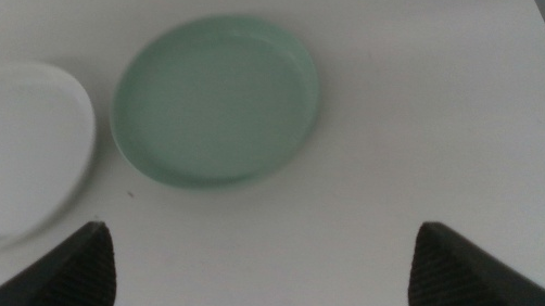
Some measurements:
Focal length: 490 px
<question>How far into the scene is the mint green bowl near (215, 112), counting from the camera?</question>
<answer>43 cm, roughly.</answer>
<question>left shift needed to align gripper with the mint green bowl near (215, 112)?</question>
<answer>Yes.</answer>
